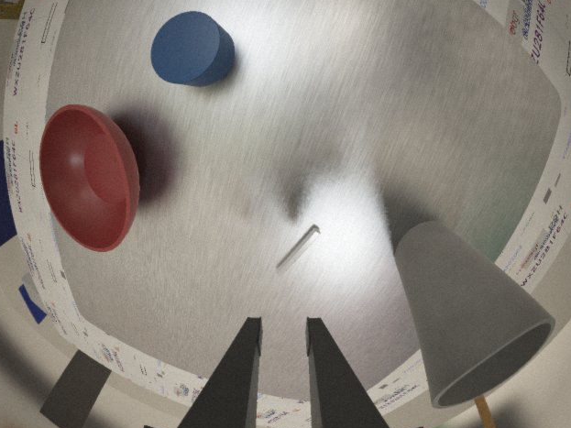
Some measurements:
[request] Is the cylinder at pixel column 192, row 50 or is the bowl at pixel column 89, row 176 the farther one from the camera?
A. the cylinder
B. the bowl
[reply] B.
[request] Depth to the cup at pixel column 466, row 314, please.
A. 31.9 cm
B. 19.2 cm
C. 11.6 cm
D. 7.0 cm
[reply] D.
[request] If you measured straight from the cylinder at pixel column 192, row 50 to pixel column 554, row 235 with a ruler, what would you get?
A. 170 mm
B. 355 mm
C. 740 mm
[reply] B.
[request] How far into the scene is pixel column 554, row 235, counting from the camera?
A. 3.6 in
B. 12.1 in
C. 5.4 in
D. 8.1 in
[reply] C.
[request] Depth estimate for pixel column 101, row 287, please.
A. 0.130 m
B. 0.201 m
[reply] B.
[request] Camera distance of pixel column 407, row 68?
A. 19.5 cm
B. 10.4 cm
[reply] B.
